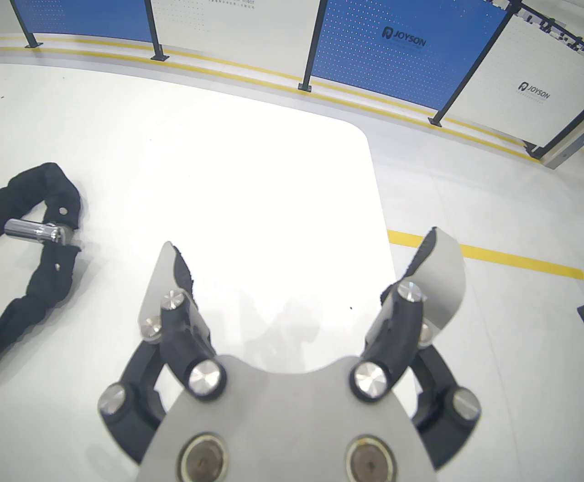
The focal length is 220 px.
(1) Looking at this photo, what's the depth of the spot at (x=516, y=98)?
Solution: 191.5 centimeters
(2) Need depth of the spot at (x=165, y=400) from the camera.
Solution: 15.2 centimeters
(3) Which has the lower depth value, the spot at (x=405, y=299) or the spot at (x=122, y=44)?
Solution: the spot at (x=405, y=299)
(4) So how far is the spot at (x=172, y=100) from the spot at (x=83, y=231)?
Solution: 26.9 centimeters
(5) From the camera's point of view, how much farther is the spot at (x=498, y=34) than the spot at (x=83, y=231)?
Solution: 134.6 centimeters
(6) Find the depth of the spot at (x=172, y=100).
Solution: 36.2 centimeters
